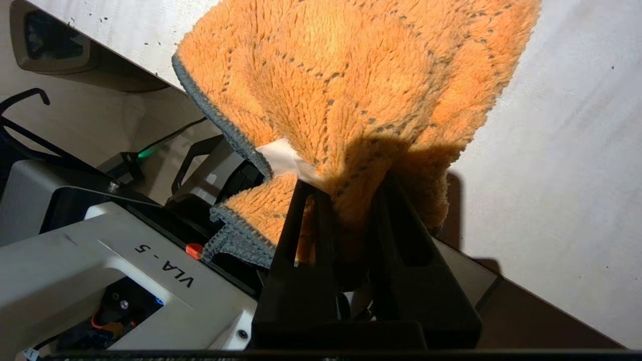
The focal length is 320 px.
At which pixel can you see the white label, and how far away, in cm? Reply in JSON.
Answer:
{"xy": [283, 158], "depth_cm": 11.8}

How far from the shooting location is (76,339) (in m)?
0.333

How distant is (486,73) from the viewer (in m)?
0.111

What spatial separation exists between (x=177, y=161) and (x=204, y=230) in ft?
2.444

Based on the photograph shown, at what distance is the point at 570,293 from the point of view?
168mm

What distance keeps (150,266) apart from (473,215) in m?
0.254

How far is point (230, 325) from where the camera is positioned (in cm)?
27.3

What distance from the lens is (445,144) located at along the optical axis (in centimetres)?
11.4

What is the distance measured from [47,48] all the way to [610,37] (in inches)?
39.17

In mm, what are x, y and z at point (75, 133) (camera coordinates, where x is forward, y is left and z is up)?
(1052, 803, 157)

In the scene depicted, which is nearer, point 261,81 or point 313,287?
point 313,287

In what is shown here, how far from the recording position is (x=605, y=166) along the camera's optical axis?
0.160m

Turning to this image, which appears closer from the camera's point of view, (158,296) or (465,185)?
(465,185)

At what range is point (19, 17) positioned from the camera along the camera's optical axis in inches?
29.25

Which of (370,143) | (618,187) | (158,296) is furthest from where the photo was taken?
(158,296)

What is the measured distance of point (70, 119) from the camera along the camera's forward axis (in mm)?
1045

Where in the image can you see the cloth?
(351, 95)

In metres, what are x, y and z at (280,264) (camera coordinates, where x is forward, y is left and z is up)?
(0.082, 0.011, -0.021)

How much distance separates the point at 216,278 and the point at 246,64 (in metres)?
0.237
